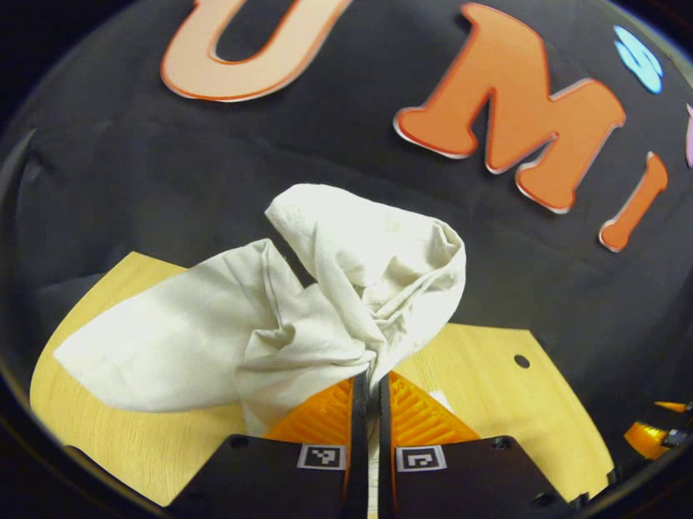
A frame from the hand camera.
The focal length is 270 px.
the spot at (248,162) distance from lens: 36.5 cm
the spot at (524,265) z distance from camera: 46.6 cm
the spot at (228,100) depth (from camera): 29.2 cm
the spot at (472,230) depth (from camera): 42.5 cm
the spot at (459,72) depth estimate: 24.9 cm
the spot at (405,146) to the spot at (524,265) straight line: 37.2 cm
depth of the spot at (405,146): 33.9 cm
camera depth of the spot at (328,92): 28.6 cm
